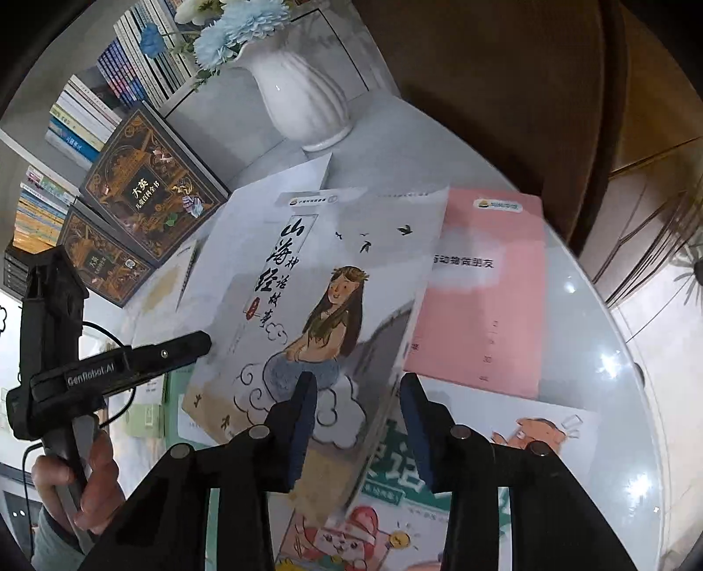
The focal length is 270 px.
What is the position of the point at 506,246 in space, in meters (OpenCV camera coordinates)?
(0.106, -0.043, 0.163)

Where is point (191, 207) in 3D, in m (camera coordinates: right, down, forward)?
(-0.247, -0.157, 0.343)

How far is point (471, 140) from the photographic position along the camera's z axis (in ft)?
0.659

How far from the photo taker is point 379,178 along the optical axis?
243 mm

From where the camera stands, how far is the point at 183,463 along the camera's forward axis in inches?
2.39

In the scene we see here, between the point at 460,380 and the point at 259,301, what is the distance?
164 mm

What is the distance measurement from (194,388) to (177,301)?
0.508ft

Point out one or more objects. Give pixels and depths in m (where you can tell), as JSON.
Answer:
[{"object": "glass table", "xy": [593, 352]}, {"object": "white vase", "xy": [303, 101], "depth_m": 0.227}, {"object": "pink booklet", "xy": [492, 286], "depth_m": 0.157}]

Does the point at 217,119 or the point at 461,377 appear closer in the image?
the point at 461,377

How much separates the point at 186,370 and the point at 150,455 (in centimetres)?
17.2

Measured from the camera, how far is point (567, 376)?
11.9 centimetres

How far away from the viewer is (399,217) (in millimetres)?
196

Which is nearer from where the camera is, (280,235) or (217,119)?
(280,235)

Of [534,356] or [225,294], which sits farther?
[225,294]

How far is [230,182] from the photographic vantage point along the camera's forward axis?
0.403m

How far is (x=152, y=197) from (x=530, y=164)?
47.0 centimetres

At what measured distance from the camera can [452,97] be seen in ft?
0.562

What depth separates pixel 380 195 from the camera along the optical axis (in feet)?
0.742
